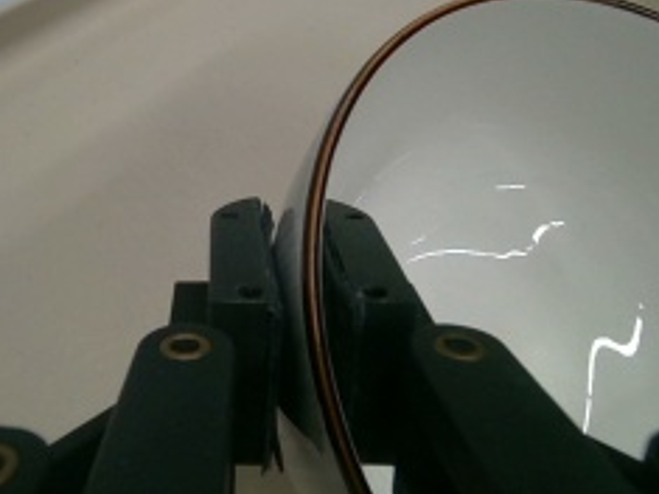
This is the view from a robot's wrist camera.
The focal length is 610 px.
1. Tell me how far it is between the surface at (393, 1) and the bowl near (587, 192). A rough figure will do.
Around 113 mm
2. For this image, determine the depth of the bowl near (587, 192). A rough figure will do.
Around 125 mm
3. How far from the surface at (9, 197) is the surface at (483, 251)? A rough figure will do.
Around 107 mm
4. Which is closer: the surface at (9, 197), the surface at (354, 397)?
The surface at (354, 397)
5. I need to know which is nearer the camera, the surface at (166, 85) or the surface at (393, 1).
The surface at (166, 85)
6. How far off is the surface at (483, 251) from whoever took this picture? A rough figure will do.
Around 136 mm
7. Looking at this photo, what's the depth of the surface at (651, 366)? A rough figure will do.
Around 132 mm
